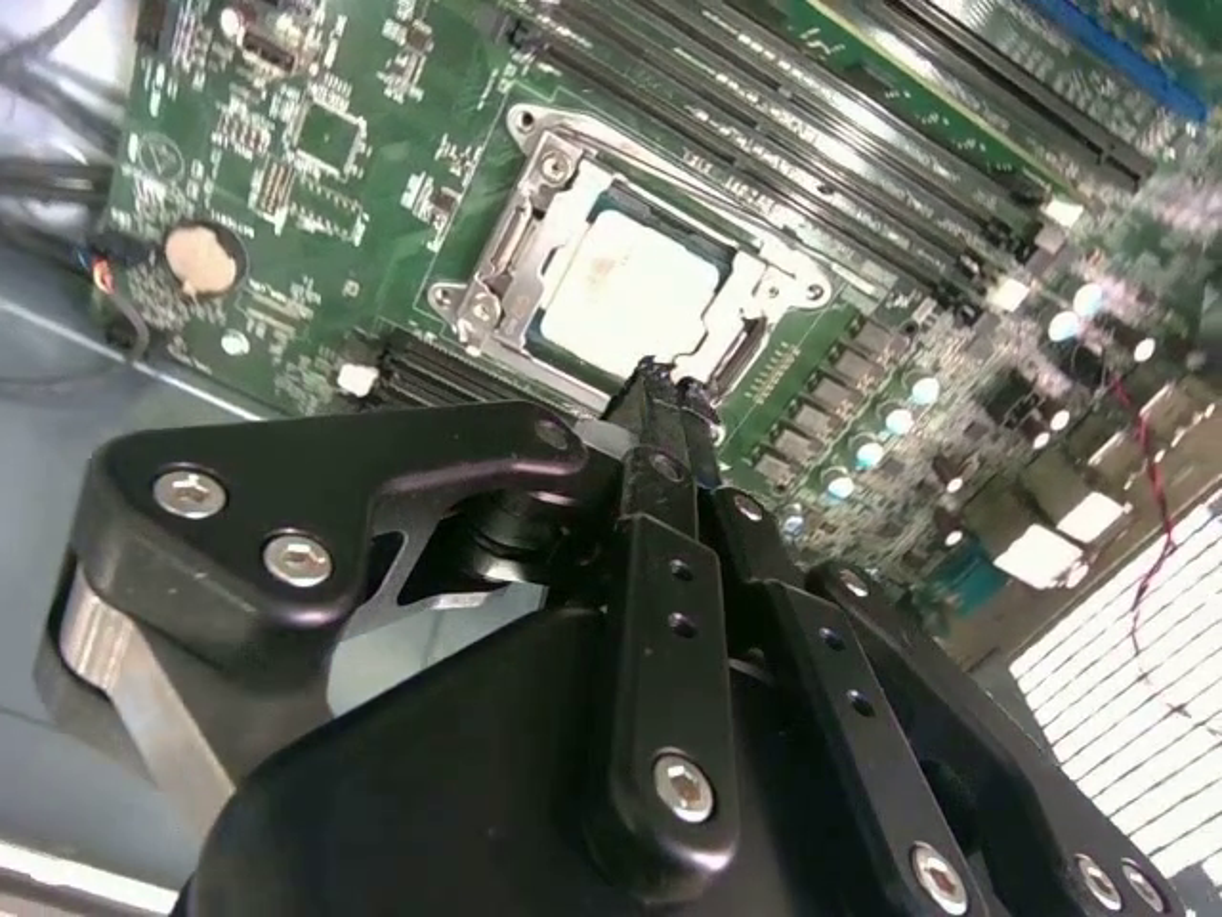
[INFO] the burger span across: Can't see any burger
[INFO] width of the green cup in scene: Not in view
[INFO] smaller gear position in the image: Not in the image
[INFO] cpu (x, y): (621, 287)
